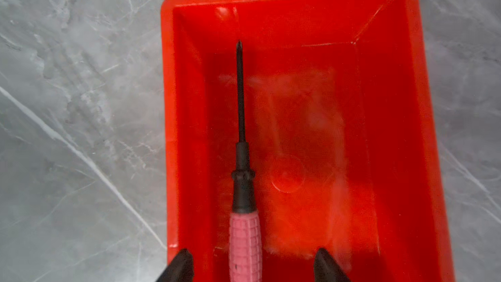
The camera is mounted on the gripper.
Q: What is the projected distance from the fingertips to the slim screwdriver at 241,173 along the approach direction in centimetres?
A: 6.1 centimetres along the approach axis.
